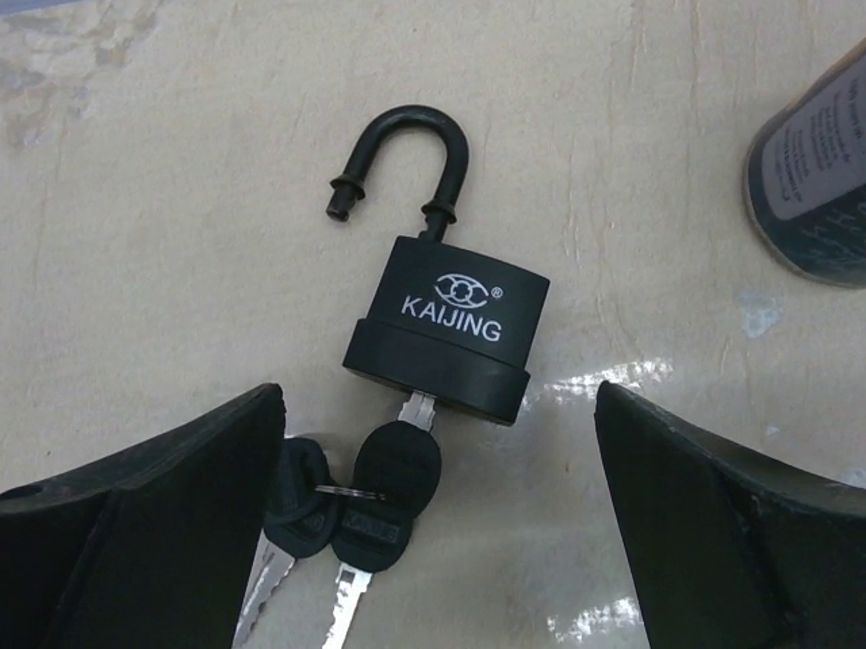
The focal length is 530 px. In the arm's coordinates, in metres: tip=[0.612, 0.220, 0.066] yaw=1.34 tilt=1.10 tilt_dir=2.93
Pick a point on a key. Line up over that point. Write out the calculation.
Key: at (399, 467)
Spot straight below the gripper: (439, 398)
Gap right in the image ≈ -0.012 m
Gap up in the image ≈ -0.019 m
Image right, in the arm's axes = (cos(yaw), sin(yaw)) = (cos(1.34), sin(1.34)) = (0.229, 0.973)
Image up, in the arm's axes = (-sin(yaw), cos(yaw)) = (-0.973, 0.229)
Move = gap right * image right + gap up * image up = -0.012 * (0.229, 0.973) + (-0.019) * (-0.973, 0.229) = (0.016, -0.016) m
Target = tip + move = (0.612, 0.220) + (0.016, -0.016) = (0.628, 0.204) m
Length of the move = sqrt(0.016^2 + (-0.016)^2) = 0.023 m
Lined up already (within 0.02 m)? 0.023 >= 0.02, so no
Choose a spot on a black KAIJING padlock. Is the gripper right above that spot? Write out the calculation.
Black KAIJING padlock: at (447, 331)
Spot straight below the gripper: (439, 398)
Gap right in the image ≈ 0.002 m
Gap up in the image ≈ 0.020 m
Image right, in the arm's axes = (cos(yaw), sin(yaw)) = (cos(1.34), sin(1.34)) = (0.229, 0.973)
Image up, in the arm's axes = (-sin(yaw), cos(yaw)) = (-0.973, 0.229)
Move = gap right * image right + gap up * image up = 0.002 * (0.229, 0.973) + 0.020 * (-0.973, 0.229) = (-0.019, 0.007) m
Target = tip + move = (0.612, 0.220) + (-0.019, 0.007) = (0.593, 0.227) m
Length of the move = sqrt((-0.019)^2 + 0.007^2) = 0.02025 m
Lined up (within 0.02 m)? 0.02025 >= 0.02, so no
